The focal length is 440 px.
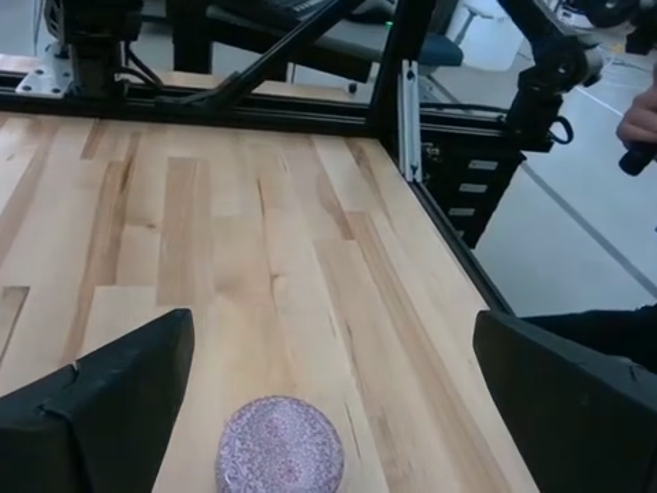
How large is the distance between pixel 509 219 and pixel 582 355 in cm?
223.1

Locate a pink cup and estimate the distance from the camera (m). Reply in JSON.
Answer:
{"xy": [281, 445], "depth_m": 0.212}

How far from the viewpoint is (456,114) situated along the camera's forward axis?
671mm

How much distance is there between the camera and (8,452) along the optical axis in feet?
0.148

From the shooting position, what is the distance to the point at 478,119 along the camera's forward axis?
67.2cm

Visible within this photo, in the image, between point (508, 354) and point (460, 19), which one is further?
point (460, 19)

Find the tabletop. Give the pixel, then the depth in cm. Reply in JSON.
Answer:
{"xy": [210, 234], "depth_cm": 38.7}

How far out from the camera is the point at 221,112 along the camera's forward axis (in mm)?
540

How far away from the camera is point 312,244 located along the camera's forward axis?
1.333 ft

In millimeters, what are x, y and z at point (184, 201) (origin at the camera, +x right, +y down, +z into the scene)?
(-138, -42, 415)

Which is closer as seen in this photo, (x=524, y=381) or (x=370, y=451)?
(x=524, y=381)

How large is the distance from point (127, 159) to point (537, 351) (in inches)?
17.95

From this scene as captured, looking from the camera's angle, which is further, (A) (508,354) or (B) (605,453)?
(A) (508,354)

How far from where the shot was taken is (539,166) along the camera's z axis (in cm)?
271.4

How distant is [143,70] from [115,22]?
0.300 ft

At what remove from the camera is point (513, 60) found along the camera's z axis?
377.8 centimetres

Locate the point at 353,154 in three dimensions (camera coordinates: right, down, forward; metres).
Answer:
(0.030, -0.116, 0.562)

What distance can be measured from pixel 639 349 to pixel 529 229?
1.628 metres

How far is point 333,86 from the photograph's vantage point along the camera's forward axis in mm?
713
